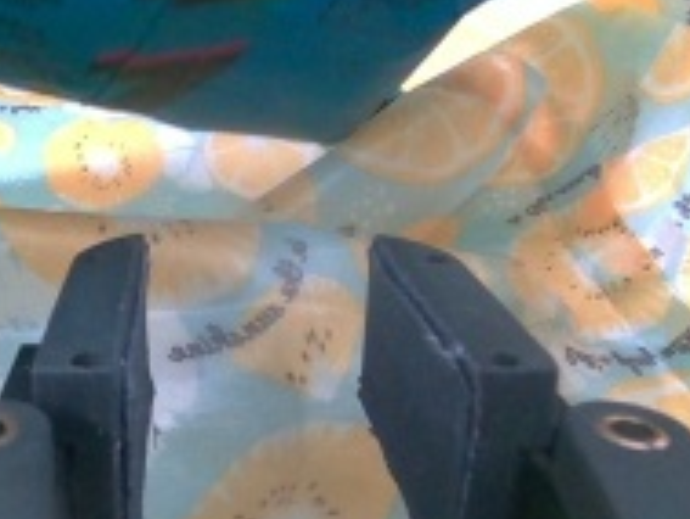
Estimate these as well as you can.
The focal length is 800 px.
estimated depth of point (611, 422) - 7.7 centimetres
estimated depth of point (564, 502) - 7.2 centimetres
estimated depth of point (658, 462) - 7.2 centimetres
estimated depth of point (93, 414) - 7.1 centimetres
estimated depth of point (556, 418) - 7.8 centimetres
